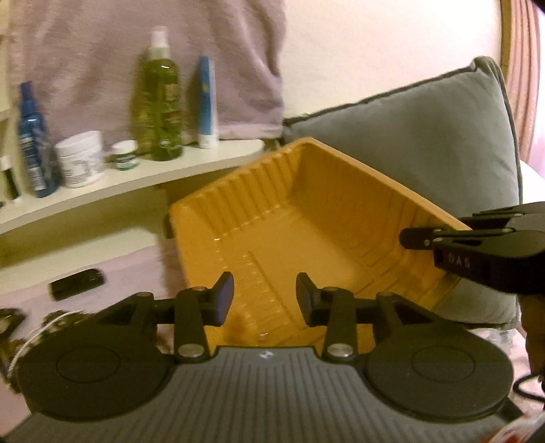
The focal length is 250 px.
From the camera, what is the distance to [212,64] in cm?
28.4

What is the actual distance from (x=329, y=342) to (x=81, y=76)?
1.193 ft

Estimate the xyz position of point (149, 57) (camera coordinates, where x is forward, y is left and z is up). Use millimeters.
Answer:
(243, 144, 195)

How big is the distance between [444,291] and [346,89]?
49.9 centimetres

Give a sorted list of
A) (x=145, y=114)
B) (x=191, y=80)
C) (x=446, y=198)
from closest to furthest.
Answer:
1. (x=446, y=198)
2. (x=145, y=114)
3. (x=191, y=80)

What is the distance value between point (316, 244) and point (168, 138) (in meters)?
0.219

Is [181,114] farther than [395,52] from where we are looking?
No

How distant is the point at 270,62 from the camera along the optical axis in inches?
13.78

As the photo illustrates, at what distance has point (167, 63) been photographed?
0.252 meters

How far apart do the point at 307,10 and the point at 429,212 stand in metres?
0.431

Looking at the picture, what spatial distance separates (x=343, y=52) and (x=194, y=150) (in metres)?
0.388

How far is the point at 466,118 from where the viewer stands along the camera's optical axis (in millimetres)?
222

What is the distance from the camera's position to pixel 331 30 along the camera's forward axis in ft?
1.338

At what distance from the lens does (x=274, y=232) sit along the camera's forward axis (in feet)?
1.000

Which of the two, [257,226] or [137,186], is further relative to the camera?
[257,226]

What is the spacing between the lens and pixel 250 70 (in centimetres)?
33.6

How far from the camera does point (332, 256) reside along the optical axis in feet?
0.840

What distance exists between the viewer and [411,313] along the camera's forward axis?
0.249ft

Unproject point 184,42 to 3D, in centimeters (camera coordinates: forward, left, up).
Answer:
(27.0, 11.2, 23.3)

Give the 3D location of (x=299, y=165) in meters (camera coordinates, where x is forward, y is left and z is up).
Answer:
(0.328, -0.041, 0.067)

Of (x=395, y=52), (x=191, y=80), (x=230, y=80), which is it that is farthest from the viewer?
(x=395, y=52)

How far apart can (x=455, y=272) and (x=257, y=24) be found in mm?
391
